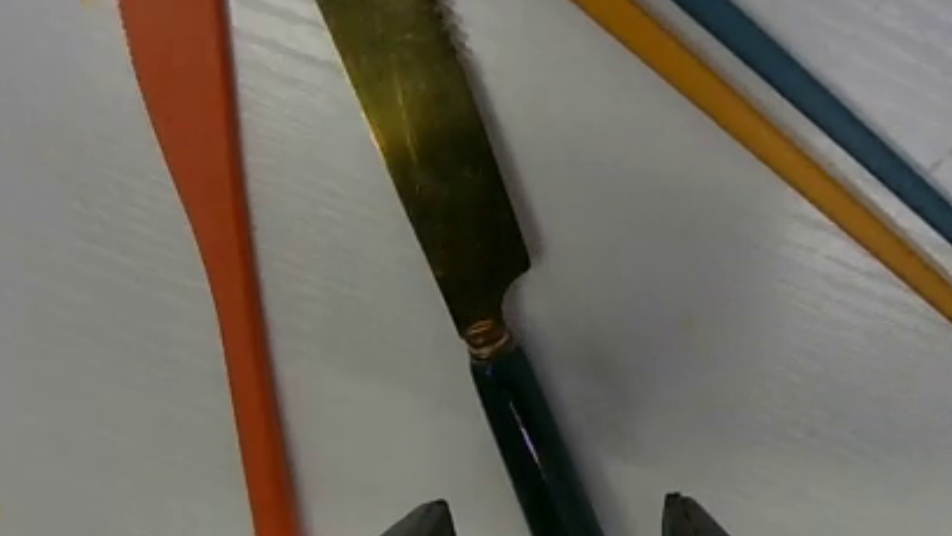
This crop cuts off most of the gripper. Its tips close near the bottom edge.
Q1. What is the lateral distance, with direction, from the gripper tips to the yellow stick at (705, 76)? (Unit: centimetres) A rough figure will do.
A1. The off-center distance of the yellow stick at (705, 76) from the gripper centerline is 2 centimeters right.

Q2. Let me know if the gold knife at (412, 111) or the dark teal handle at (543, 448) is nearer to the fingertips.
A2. Of the two candidates, the gold knife at (412, 111) and the dark teal handle at (543, 448), the one nearest the TCP is the dark teal handle.

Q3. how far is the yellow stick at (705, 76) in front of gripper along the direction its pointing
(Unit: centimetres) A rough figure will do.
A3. To be level with the yellow stick at (705, 76), the gripper must still advance 3 centimeters.

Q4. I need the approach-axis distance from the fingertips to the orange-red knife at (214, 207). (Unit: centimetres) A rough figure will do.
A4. Along where the gripper points, the separation between its tips and the orange-red knife at (214, 207) is 4 centimeters.

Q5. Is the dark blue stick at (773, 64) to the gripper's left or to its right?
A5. The dark blue stick at (773, 64) lies to the gripper's right.

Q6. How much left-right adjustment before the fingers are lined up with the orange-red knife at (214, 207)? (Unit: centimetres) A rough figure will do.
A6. The lateral shift required before the jaws line up with the orange-red knife at (214, 207) is 5 centimeters left.

